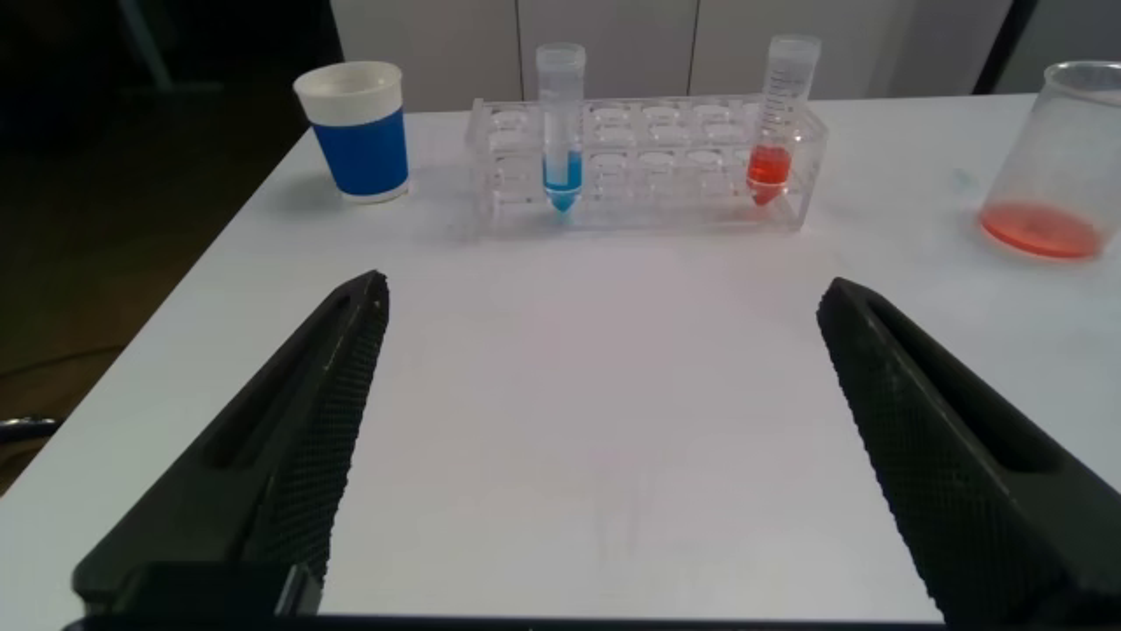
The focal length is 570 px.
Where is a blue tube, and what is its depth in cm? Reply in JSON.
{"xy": [561, 130], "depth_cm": 37.7}
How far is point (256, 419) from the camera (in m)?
0.080
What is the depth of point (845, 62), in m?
1.079
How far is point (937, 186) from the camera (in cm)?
45.2
